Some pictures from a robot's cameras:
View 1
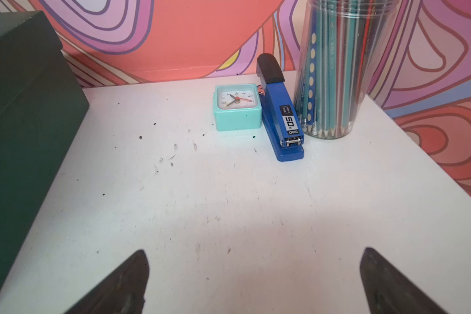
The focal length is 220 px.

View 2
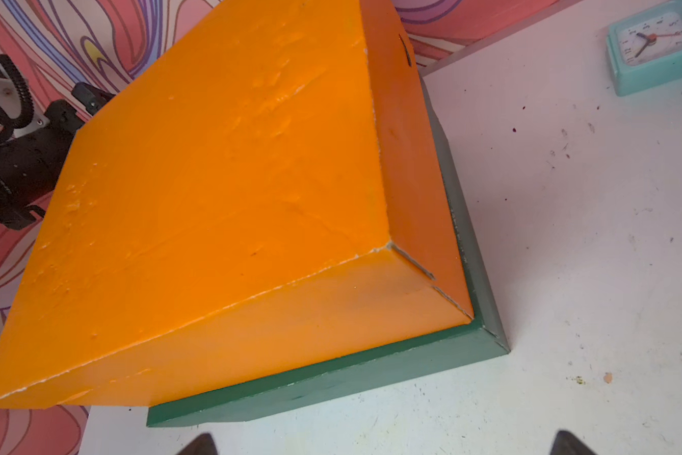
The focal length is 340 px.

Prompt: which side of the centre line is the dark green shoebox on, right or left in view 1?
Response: left

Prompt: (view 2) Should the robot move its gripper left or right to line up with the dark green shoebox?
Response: right

